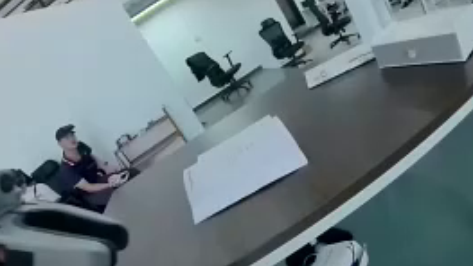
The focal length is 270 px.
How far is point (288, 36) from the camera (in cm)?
533.2
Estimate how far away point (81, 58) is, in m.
2.698
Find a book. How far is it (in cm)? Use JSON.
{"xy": [245, 168], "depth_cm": 57.0}
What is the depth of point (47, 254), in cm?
17.0
